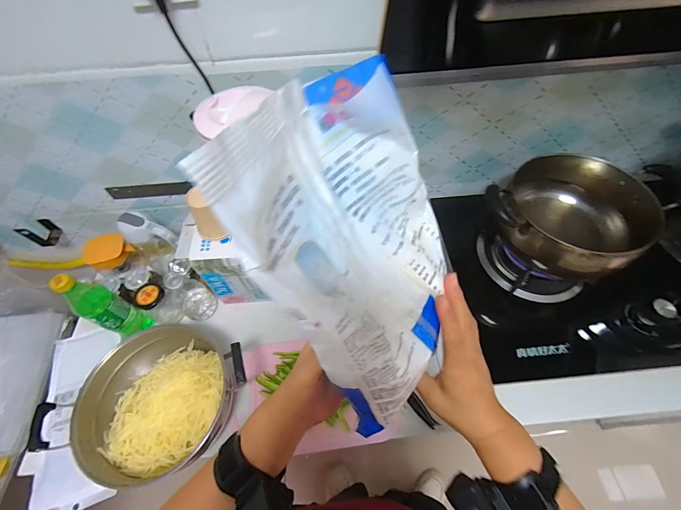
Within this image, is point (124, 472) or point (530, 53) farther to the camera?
point (530, 53)

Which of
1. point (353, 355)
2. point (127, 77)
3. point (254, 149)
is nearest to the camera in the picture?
point (254, 149)

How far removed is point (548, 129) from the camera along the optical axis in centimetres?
62.4

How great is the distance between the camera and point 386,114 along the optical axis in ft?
0.751

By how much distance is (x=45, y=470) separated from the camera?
1.800ft

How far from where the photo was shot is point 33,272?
0.733 metres

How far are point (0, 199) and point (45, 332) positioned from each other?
1.014 ft

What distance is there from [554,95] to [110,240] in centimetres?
94.7

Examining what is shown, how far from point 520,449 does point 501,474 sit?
30 mm

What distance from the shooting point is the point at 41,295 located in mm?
753

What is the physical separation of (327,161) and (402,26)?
0.692 meters

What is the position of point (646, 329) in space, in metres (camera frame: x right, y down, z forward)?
(0.572, 0.139, 0.577)

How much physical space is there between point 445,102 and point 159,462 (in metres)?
0.798

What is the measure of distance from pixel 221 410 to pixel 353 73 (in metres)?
0.546

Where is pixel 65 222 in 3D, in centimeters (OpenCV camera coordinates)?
(-65.6, -7.8, 73.4)

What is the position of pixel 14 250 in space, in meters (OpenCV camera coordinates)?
(-0.839, -0.013, 0.795)

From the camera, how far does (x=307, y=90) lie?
224mm

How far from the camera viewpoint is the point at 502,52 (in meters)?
0.708

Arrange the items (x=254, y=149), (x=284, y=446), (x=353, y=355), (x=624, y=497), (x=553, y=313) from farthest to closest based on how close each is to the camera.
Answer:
(x=624, y=497)
(x=553, y=313)
(x=284, y=446)
(x=353, y=355)
(x=254, y=149)

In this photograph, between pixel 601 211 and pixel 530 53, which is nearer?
pixel 601 211

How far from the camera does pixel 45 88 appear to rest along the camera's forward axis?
47.7 cm

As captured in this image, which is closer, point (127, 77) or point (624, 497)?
point (127, 77)

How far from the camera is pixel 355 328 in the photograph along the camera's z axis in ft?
0.679
